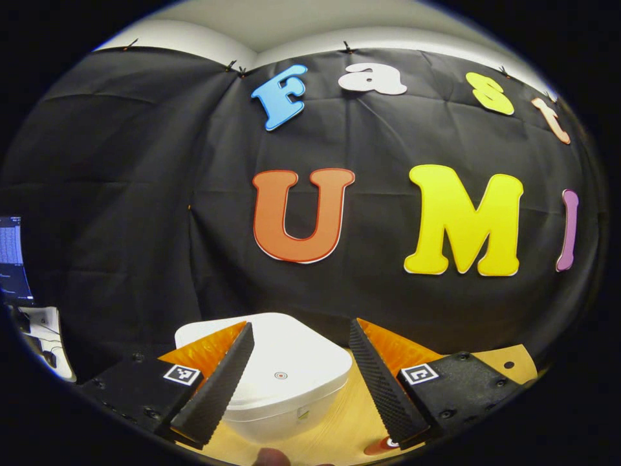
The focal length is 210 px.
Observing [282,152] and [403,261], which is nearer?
[403,261]

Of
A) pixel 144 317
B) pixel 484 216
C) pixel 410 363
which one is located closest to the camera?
pixel 410 363

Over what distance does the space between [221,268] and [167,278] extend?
22.0cm

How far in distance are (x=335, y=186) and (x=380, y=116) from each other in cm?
28.7

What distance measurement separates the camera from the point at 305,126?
22.58 inches

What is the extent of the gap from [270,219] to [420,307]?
49.6 cm

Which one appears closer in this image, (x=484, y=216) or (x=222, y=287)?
(x=484, y=216)

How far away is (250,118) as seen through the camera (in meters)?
0.647

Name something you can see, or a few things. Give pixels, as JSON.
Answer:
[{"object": "pop can", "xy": [386, 444]}, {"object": "wooden desktop", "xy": [341, 427]}, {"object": "monitor", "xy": [8, 259]}]

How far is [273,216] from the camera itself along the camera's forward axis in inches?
23.00

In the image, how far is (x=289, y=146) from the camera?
58.6 centimetres

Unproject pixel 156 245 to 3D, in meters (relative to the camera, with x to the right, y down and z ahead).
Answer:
(-0.539, 0.045, 0.581)

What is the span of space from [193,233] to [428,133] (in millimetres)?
839

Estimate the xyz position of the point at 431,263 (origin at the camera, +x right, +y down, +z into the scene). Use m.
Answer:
(0.291, 0.082, 0.433)

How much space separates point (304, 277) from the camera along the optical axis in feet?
1.819

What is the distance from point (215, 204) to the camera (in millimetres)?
642

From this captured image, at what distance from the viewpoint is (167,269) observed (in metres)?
0.605

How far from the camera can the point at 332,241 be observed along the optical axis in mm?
525
